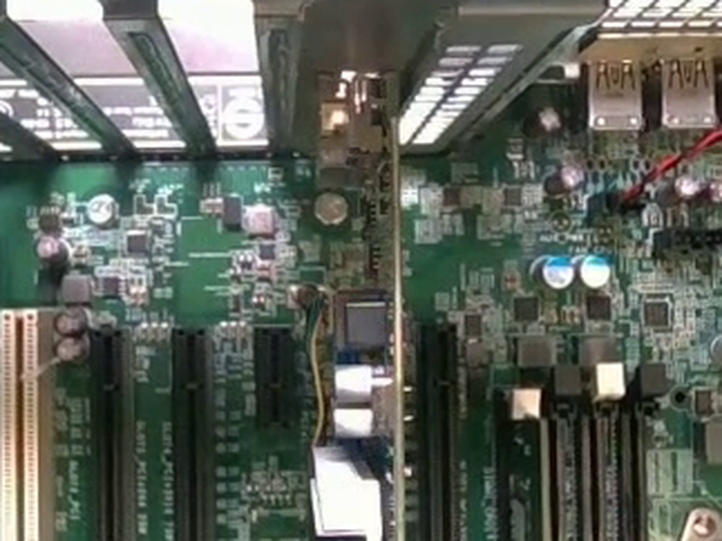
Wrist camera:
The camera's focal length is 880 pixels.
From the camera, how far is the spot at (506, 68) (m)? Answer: 0.148 metres.
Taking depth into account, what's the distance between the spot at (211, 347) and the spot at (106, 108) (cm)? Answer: 7.2 centimetres.
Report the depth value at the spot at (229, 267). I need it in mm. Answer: 224 millimetres.
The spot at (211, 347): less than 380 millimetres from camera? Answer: Yes.
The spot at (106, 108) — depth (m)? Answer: 0.175 metres.
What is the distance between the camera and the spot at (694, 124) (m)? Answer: 0.219 metres.
